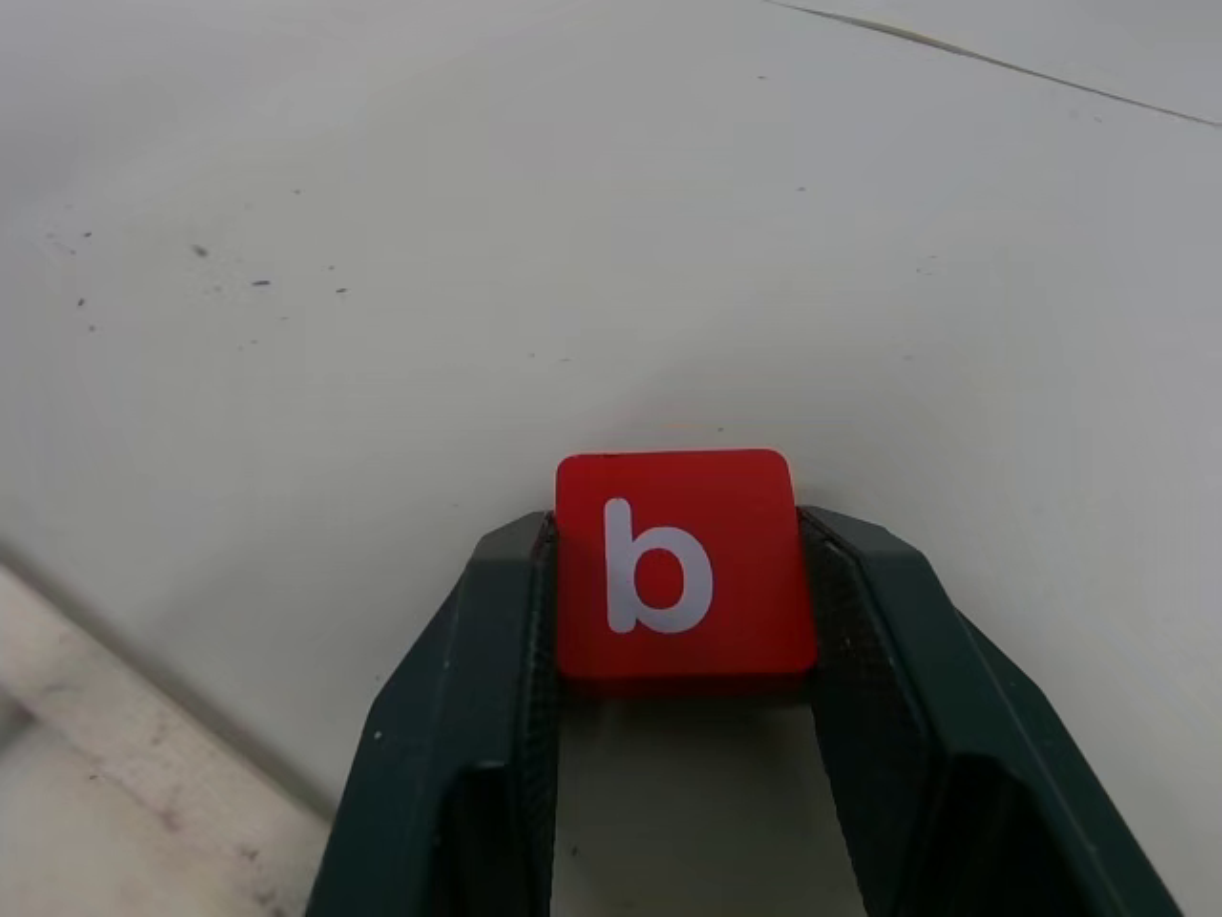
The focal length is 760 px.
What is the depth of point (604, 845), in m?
0.08
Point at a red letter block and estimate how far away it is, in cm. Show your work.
Location: (684, 600)
Opposite edges: (680, 454), (688, 692)
Span in pixels = √((688 − 680)² + (692 − 454)²) = 238 px
Actual span ≈ 3.0 cm
Distance = focal length × actual span ÷ span in pixels = 760 × 3.0 ÷ 238 = 9.6 cm
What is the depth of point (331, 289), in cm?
12.8
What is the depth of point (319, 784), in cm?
8.4
